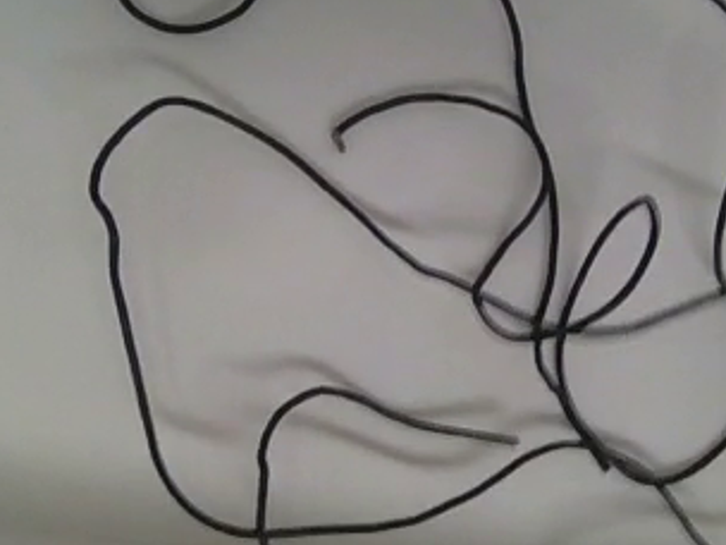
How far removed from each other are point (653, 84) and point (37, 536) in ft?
0.545

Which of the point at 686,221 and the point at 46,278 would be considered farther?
the point at 686,221

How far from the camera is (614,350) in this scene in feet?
0.692

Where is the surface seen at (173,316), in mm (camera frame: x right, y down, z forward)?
(-39, 9, 196)

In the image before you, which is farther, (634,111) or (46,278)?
(634,111)

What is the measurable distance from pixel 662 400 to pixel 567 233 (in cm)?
4.4

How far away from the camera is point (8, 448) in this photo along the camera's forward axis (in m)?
0.188

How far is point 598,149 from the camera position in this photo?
213 mm

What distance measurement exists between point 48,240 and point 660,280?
0.440 ft

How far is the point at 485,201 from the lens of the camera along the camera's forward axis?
20.8 centimetres

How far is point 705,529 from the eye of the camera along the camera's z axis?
0.695 ft

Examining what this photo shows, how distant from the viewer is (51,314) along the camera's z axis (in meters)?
0.192

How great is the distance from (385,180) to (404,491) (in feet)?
0.220

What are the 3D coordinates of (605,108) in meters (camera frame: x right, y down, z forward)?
(0.056, -0.037, 0.214)

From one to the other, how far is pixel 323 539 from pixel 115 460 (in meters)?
0.046

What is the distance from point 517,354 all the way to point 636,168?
0.051 metres

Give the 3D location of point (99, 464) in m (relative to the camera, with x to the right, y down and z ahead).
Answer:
(-0.053, 0.039, 0.191)

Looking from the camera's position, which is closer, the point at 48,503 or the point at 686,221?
the point at 48,503

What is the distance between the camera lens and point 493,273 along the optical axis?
20.7 cm

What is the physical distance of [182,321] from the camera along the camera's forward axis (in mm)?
196

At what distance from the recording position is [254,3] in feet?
0.667
